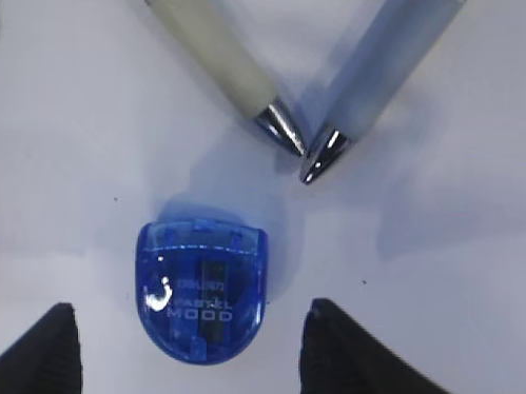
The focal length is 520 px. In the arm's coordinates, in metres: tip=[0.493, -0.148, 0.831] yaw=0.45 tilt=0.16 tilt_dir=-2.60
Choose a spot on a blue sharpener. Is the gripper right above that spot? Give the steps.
Blue sharpener: pixel (201, 290)
Spot straight below the gripper: (196, 271)
Gap right in the picture: about 0.002 m
Gap up in the picture: about -0.005 m
Picture right, in the arm's axes = (cos(yaw), sin(yaw)) = (cos(0.45), sin(0.45)) = (0.900, 0.435)
Picture up, in the arm's axes = (-sin(yaw), cos(yaw)) = (-0.435, 0.900)
Move = gap right * picture right + gap up * picture up = 0.002 * (0.900, 0.435) + (-0.005) * (-0.435, 0.900) = (0.004, -0.004) m
Target = tip + move = (0.493, -0.148) + (0.004, -0.004) = (0.497, -0.152) m
Length of the move = sqrt(0.004^2 + (-0.004)^2) = 0.006 m
Lined up (within 0.02 m)? 0.006 < 0.02, so yes
